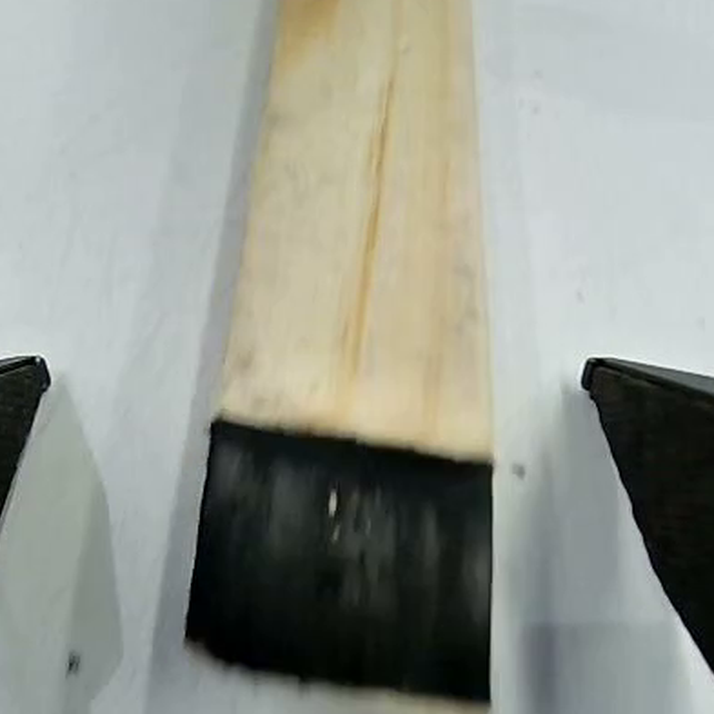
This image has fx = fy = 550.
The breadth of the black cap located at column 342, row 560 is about 4.4 centimeters.
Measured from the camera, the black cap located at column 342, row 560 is 7.8 centimeters away.
